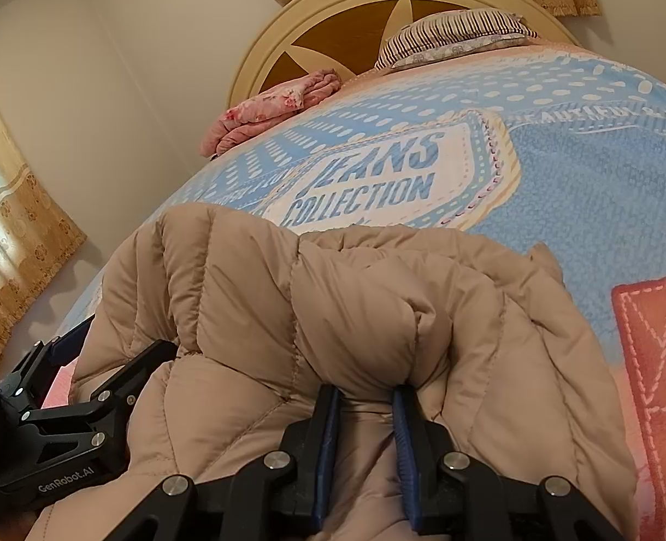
measured depth of the spot at pixel 432,283:
0.129 metres
lens-to-spot at pixel 93,431 distance:
0.102 metres
nearest to cam (the spot at pixel 478,264|the spot at pixel 570,407):
The spot at pixel 570,407
depth at the spot at pixel 141,115:
1.920 metres
the spot at pixel 420,406 distance to camera:
0.097 metres
the spot at pixel 566,200 depth estimate:
0.181 metres
